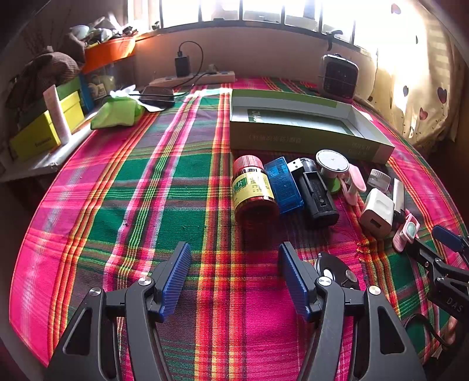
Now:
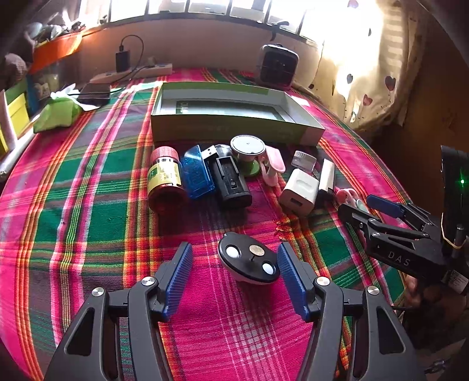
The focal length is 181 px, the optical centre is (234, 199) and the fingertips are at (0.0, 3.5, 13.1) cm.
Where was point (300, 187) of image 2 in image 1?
[380, 208]
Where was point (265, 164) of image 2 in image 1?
[345, 182]
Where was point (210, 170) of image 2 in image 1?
[298, 185]
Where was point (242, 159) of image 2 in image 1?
[326, 176]
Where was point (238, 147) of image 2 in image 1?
[324, 162]
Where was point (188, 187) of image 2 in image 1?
[277, 201]
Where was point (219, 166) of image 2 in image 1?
[307, 181]
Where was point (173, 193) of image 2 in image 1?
[265, 207]
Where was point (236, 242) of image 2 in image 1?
[330, 265]
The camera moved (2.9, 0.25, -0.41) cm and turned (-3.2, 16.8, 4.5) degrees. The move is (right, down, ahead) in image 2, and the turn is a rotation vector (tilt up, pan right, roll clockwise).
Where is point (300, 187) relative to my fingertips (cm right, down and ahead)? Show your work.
In image 1: (380, 208)
Lens distortion: too large to triangulate
Depth ≈ 16.3 cm
Right of the camera ≈ 6.3 cm
Down from the camera ≈ -1.1 cm
From the fingertips = (right, down, depth) − fingertips = (6.3, -1.1, 16.3) − (0.0, 3.5, 13.1) = (6.3, -4.6, 3.2) cm
Between the fingers? no
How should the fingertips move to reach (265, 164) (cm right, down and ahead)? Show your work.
In image 1: (345, 182)
Lens distortion: too large to triangulate
Depth ≈ 19.4 cm
Right of the camera = (x − centre x) × depth ÷ focal length = (265 − 234) × 19.4 ÷ 181 = 3.3 cm
Down from the camera = (y − centre y) × depth ÷ focal length = (164 − 199) × 19.4 ÷ 181 = -3.8 cm
From the fingertips = (right, down, depth) − fingertips = (3.3, -3.8, 19.4) − (0.0, 3.5, 13.1) = (3.3, -7.3, 6.3) cm
Between the fingers? no
